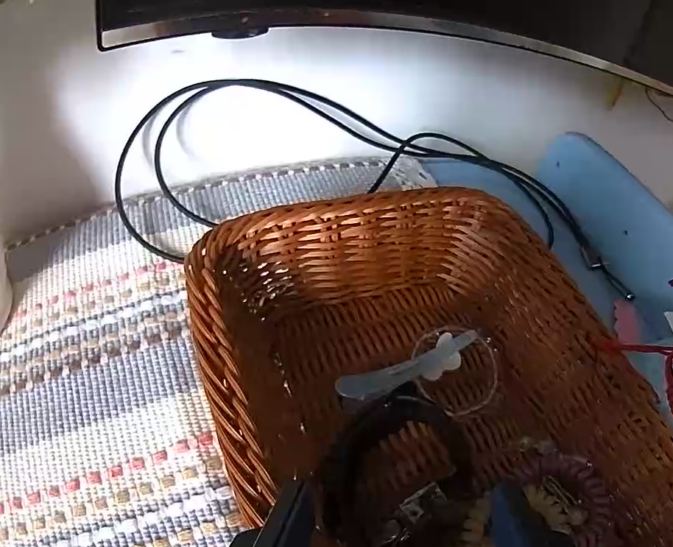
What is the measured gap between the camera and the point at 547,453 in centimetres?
19.4

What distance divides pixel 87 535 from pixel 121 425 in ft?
0.199

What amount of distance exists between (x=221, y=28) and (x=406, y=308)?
0.182 meters

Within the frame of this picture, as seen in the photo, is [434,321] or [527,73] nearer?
[434,321]

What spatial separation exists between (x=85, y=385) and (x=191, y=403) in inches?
2.63

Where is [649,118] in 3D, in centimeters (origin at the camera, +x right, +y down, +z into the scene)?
(39.2, -23.1, 47.2)

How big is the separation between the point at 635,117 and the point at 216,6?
1.717 ft

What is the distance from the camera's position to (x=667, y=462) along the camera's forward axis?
159 millimetres

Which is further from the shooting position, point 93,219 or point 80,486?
point 93,219

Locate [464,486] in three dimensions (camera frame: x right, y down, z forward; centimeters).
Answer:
(4.9, 8.2, 15.7)

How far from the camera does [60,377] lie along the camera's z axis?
222 millimetres

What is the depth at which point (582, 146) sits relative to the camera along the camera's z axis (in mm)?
356

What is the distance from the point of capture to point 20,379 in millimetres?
218

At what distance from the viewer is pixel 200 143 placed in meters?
0.324

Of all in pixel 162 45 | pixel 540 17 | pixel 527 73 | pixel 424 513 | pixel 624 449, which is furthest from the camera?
pixel 527 73

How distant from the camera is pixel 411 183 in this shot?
369 mm

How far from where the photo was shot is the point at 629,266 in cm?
32.6
